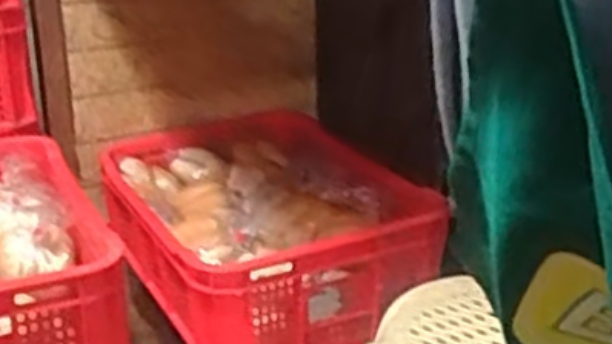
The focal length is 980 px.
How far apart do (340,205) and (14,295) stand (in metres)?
0.551

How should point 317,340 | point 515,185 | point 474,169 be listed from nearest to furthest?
point 515,185 < point 474,169 < point 317,340

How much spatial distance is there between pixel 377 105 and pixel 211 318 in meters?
0.499

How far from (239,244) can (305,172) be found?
0.237 metres

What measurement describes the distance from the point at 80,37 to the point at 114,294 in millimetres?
582

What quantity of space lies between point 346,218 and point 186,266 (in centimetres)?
26.3

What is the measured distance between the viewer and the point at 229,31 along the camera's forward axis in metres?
1.564

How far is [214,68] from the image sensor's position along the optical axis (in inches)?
61.47

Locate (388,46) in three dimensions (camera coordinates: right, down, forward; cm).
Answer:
(12.3, -18.9, 149.7)

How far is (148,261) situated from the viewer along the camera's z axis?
1.370 metres

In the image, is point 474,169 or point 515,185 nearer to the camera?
point 515,185

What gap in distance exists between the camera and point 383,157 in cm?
151.7

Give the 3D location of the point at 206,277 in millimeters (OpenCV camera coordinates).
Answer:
(-117, 124, 1150)

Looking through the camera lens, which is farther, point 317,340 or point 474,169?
point 317,340

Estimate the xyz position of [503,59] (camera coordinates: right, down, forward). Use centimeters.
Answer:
(5.0, -2.9, 25.6)

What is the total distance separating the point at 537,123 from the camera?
25.9cm

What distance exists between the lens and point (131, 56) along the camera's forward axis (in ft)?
4.928

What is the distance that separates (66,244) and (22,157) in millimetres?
184

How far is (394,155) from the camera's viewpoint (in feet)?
4.900

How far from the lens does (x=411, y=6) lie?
4.543ft

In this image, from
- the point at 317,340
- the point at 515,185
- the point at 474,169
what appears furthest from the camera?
the point at 317,340

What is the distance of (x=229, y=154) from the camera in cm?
156.4
